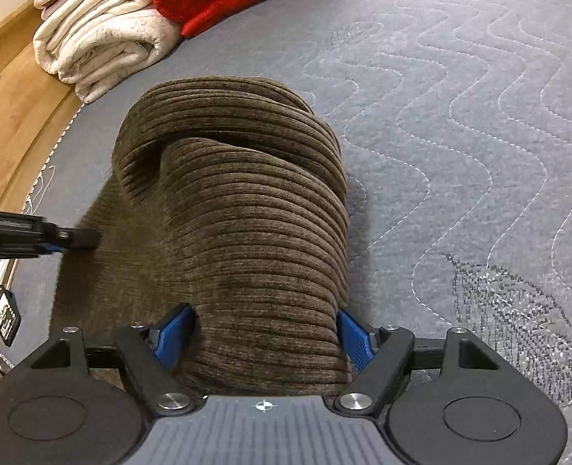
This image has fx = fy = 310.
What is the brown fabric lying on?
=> A grey quilted surface
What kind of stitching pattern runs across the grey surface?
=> Wavy lines
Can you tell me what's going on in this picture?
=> A black gripper with blue pads holds a bunched-up piece of brown fabric over a grey quilted surface, with a folded cream cloth and something red in the background.
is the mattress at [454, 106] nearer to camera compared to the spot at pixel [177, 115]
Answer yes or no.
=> no
